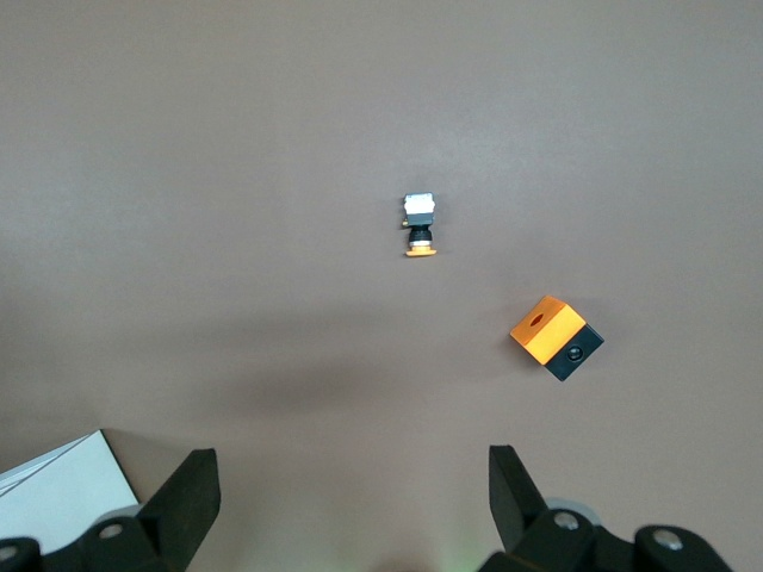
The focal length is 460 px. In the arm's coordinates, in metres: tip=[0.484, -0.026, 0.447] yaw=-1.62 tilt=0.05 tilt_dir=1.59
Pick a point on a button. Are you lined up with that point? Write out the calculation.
Button: pixel (417, 225)
Where the gripper would land: (389, 292)
Offset right in the image ≈ 0.038 m
Offset up in the image ≈ 0.086 m
Image right, in the arm's axes = (cos(yaw), sin(yaw)) = (cos(-1.62), sin(-1.62)) = (-0.049, -0.999)
Image up, in the arm's axes = (-sin(yaw), cos(yaw)) = (0.999, -0.049)
Move = offset right × image right + offset up × image up = 0.038 × (-0.049, -0.999) + 0.086 × (0.999, -0.049) = (0.084, -0.042) m
Goal = tip + move = (0.484, -0.026) + (0.084, -0.042) = (0.568, -0.068) m
Distance to move = √(0.084² + (-0.042)²) = 0.094 m
Lined up (within 0.02 m)? 0.094 ≥ 0.02, so no
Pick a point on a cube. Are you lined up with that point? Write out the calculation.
Cube: pixel (556, 336)
Where the gripper would land: (389, 292)
Offset right in the image ≈ 0.196 m
Offset up in the image ≈ -0.045 m
Image right, in the arm's axes = (cos(yaw), sin(yaw)) = (cos(-1.62), sin(-1.62)) = (-0.049, -0.999)
Image up, in the arm's axes = (-sin(yaw), cos(yaw)) = (0.999, -0.049)
Move = offset right × image right + offset up × image up = 0.196 × (-0.049, -0.999) + (-0.045) × (0.999, -0.049) = (-0.055, -0.194) m
Goal = tip + move = (0.484, -0.026) + (-0.055, -0.194) = (0.429, -0.220) m
Distance to move = √((-0.055)² + (-0.194)²) = 0.202 m
Lined up (within 0.02 m)? 0.202 ≥ 0.02, so no
